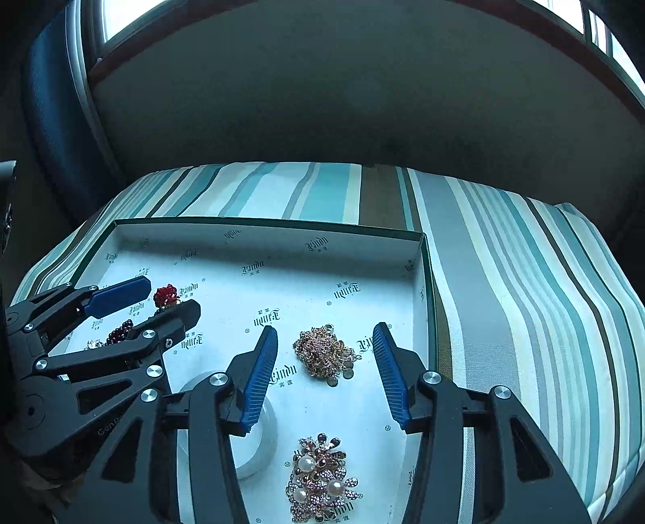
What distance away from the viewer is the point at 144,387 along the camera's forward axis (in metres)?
0.064

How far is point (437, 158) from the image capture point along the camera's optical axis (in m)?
0.472

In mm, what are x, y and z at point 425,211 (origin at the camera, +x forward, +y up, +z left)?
(261, 68, -111)

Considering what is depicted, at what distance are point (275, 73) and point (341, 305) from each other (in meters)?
0.491

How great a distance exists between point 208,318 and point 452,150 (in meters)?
0.550

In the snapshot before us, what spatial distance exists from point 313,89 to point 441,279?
0.446 metres

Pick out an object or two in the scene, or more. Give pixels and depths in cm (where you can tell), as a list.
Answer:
- shallow white box lid (282, 232): 18.3 cm
- white ring-shaped bangle (258, 439)
- striped cushion (524, 282): 18.5 cm

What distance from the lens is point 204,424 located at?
0.180 ft

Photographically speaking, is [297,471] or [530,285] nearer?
[297,471]

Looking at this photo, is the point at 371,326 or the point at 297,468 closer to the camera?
the point at 297,468

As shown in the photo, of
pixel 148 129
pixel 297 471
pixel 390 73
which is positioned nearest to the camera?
pixel 297 471

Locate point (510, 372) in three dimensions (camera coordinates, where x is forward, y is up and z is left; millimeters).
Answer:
(127, -70, -126)

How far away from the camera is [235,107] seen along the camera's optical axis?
44.2 centimetres

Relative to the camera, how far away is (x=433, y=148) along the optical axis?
1.502 feet

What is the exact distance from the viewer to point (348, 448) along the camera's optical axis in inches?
4.31

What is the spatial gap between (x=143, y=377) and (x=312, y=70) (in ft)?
1.746

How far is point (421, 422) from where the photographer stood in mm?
60

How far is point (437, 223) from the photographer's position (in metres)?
0.247
